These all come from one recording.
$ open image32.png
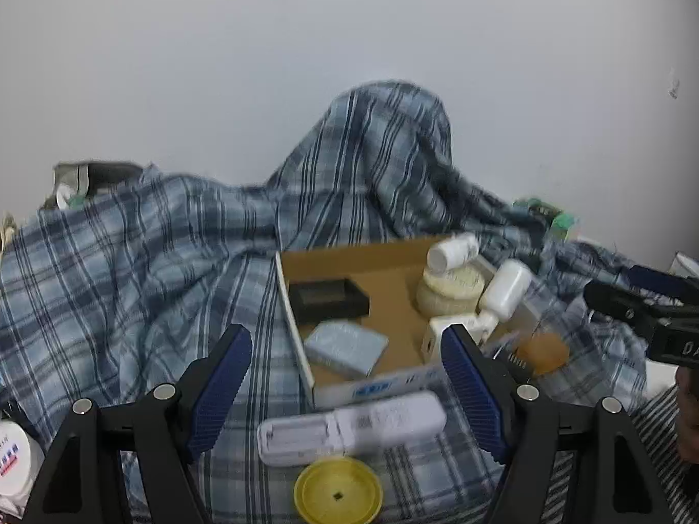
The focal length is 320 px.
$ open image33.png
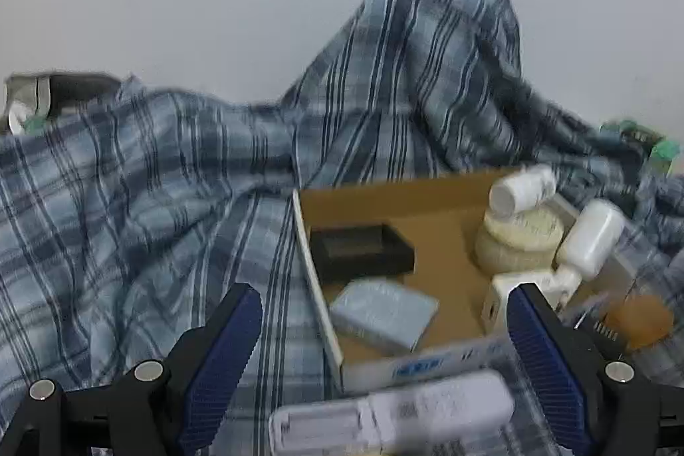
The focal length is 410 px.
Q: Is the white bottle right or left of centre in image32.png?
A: right
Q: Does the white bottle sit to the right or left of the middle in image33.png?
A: right
